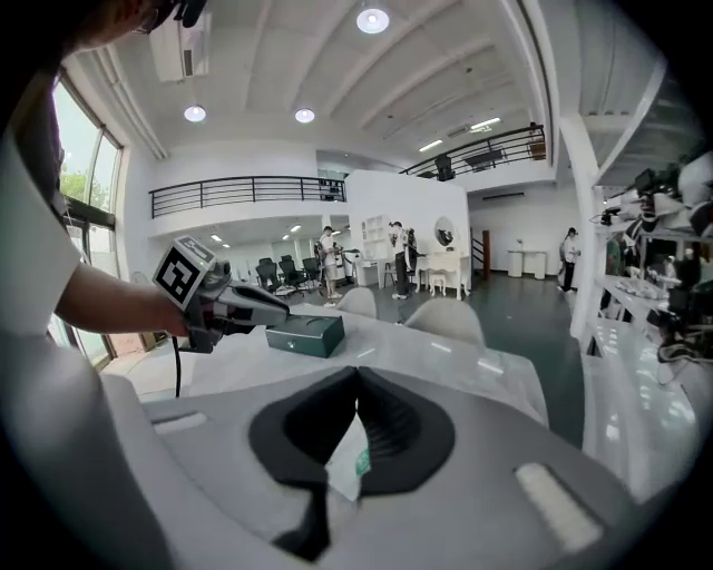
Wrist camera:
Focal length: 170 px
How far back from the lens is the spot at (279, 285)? The camera sees the spot at (279, 285) at a depth of 437 centimeters.
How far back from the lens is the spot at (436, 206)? The camera sees the spot at (436, 206) at a depth of 331 centimeters.
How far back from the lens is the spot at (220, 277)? The camera sees the spot at (220, 277) at a depth of 21 centimeters.
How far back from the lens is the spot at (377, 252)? The camera sees the spot at (377, 252) at a depth of 490 centimeters.
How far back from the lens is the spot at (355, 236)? The camera sees the spot at (355, 236) at a depth of 556 centimeters.
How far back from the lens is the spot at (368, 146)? The camera sees the spot at (368, 146) at a depth of 602 centimeters.
